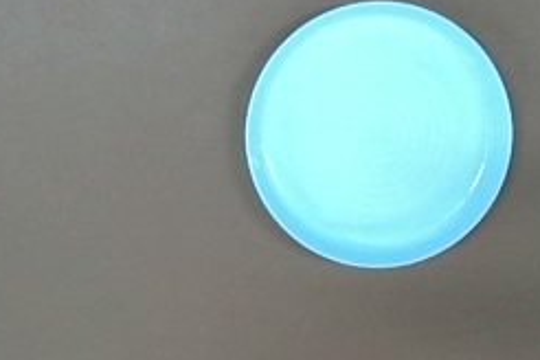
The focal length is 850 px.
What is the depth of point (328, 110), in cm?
60.3
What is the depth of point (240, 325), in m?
0.631
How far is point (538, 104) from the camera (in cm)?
61.3
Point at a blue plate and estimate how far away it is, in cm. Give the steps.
Location: (378, 126)
Endpoints: (246, 133), (512, 133)
Size in the image = 512 - 246 = 266 px
Actual size ≈ 18.6 cm
Depth = focal length · actual size / size in the image = 850 · 18.6 / 266 = 59.4 cm
